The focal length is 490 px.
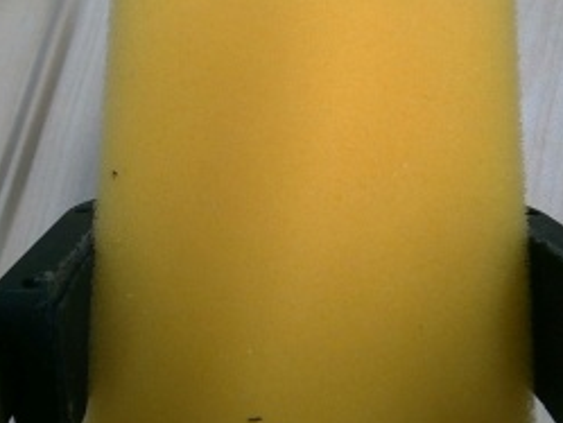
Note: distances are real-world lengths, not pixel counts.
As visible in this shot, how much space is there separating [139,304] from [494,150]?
6.0 cm

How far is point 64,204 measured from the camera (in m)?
0.155

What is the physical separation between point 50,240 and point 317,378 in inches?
1.84

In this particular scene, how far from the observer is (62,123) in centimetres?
15.9

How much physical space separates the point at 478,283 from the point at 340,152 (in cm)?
2.9

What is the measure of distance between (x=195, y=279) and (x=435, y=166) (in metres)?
0.040

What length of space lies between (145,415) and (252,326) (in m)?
0.021

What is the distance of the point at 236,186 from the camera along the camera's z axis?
0.239ft

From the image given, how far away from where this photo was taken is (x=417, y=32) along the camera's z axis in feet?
0.250

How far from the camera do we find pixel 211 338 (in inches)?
2.86

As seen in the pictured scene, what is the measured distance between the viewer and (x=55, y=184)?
0.511 ft

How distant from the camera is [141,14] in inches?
2.95

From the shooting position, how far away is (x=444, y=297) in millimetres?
76

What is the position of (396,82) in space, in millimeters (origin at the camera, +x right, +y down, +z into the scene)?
(17, -20, 75)

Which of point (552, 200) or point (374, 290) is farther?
point (552, 200)

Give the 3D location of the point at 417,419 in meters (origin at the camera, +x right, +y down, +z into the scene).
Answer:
(0.020, 0.031, 0.075)

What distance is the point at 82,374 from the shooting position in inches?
2.95

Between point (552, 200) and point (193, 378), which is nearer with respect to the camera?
point (193, 378)

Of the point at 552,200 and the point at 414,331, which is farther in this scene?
the point at 552,200

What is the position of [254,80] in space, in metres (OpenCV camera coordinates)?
(-0.004, -0.020, 0.073)
